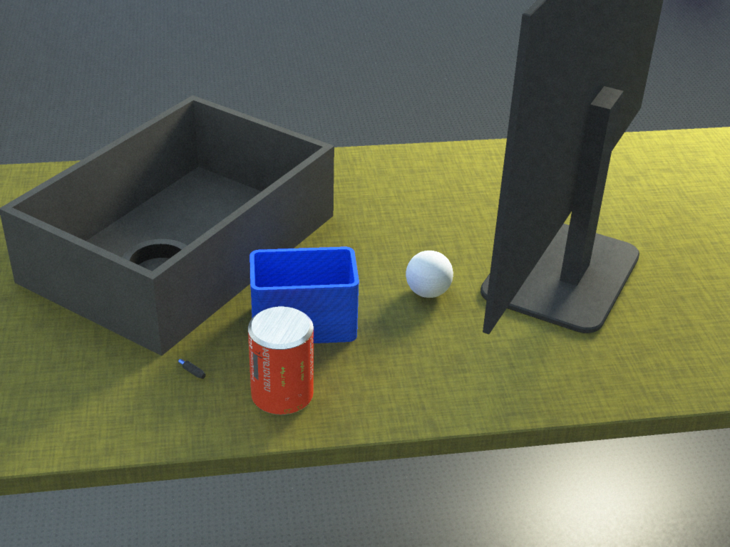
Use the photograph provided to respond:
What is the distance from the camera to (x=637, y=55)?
4.849 ft

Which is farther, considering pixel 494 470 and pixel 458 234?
pixel 494 470

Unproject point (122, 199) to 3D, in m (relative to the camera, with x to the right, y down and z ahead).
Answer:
(-0.352, -0.107, 1.548)

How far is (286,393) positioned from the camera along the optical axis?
4.018 ft

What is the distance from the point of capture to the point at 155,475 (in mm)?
1195

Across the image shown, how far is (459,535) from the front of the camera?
1897mm

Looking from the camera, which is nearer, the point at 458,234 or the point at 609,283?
the point at 609,283

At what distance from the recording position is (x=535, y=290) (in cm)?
143.9

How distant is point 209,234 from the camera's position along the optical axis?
1.330 metres

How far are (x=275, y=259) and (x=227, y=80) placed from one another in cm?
200.5

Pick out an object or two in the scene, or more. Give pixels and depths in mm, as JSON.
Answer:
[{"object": "can", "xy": [281, 360], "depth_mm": 1193}, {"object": "plug", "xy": [192, 369], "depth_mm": 1294}]

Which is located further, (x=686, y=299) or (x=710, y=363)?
(x=686, y=299)

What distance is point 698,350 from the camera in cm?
136.4

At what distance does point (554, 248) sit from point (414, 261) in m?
0.232

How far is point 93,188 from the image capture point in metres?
1.485

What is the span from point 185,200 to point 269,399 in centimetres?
47.6

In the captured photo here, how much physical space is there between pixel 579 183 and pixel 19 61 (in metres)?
2.446

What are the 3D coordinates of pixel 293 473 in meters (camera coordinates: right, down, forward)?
(-0.134, 0.376, 2.000)
